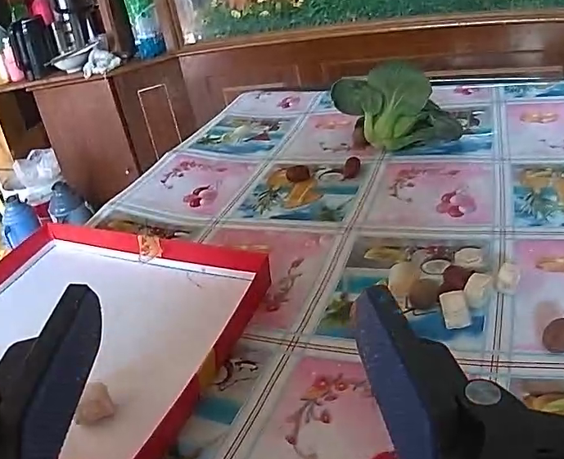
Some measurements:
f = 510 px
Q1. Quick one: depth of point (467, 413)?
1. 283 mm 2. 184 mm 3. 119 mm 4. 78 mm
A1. 4. 78 mm

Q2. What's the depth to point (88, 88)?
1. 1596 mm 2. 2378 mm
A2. 1. 1596 mm

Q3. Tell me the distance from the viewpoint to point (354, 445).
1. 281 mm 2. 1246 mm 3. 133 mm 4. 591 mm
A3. 1. 281 mm

